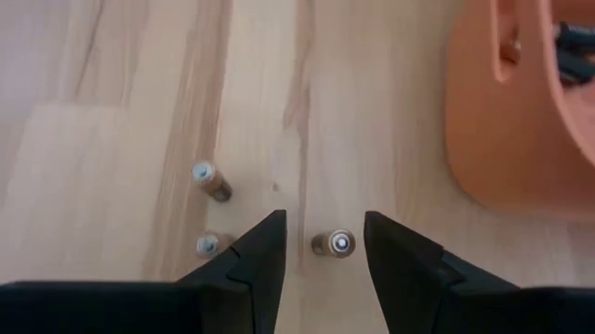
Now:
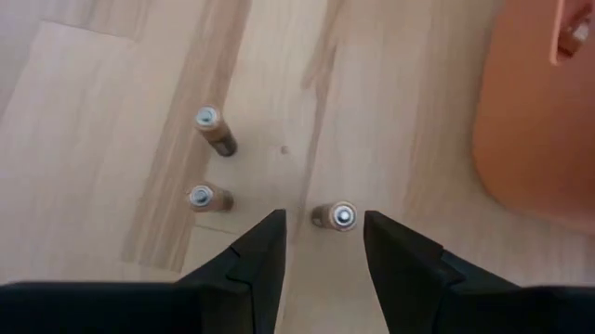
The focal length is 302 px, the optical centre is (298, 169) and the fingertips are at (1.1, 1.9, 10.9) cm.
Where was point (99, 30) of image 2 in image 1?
[89, 102]
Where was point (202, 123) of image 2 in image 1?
[199, 178]
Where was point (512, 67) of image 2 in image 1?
[468, 81]
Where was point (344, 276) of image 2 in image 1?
[349, 298]
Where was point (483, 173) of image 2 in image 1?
[462, 181]
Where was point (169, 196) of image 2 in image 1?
[174, 246]
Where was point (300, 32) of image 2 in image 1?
[275, 78]
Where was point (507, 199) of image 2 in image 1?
[487, 200]
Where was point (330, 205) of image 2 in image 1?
[328, 234]
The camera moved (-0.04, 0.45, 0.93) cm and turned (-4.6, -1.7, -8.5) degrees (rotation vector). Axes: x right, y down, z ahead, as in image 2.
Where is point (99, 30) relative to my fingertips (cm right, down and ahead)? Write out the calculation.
In image 1: (89, 102)
Lens distortion: small
Corrected for the turn = (89, 102) rotated by (4.6, 1.7, 8.5) degrees = (111, 48)
Disparity in y = 48 - 30 = 18 px
Pixels from centre = 48 - 169 = -121 px
Depth = (focal length · move down - pixels from centre · move ahead) / disparity = (302 · 0.45 - (-121) · 0.93) / 18 = (135.9 - (-112.53)) / 18 = 248.43 / 18 = 13.8 cm
Right of the camera ≈ -9.2 cm
Down from the camera ≈ -6.5 cm
Offset = (right, down, depth) - fingertips = (-9.2, -6.5, 13.8) - (1.1, 1.9, 10.9) = (-10.3, -8.4, 2.9) cm
Between the fingers? no
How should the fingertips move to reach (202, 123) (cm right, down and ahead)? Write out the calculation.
In image 1: (199, 178)
Lens distortion: small
Corrected for the turn = (199, 178) rotated by (4.6, 1.7, 8.5) degrees = (210, 140)
Disparity in y = 140 - 123 = 17 px
Pixels from centre = 140 - 169 = -29 px
Depth = (focal length · move down - pixels from centre · move ahead) / disparity = (302 · 0.45 - (-29) · 0.93) / 17 = (135.9 - (-26.97)) / 17 = 162.87 / 17 = 9.6 cm
Right of the camera = (x - centre x) · depth / focal length = (202 - 298) · 9.6 / 302 = -3.1 cm
Down from the camera = (y - centre y) · depth / focal length = (123 - 169) · 9.6 / 302 = -1.5 cm
Offset = (right, down, depth) - fingertips = (-3.1, -1.5, 9.6) - (1.1, 1.9, 10.9) = (-4.2, -3.4, -1.3) cm
Between the fingers? no
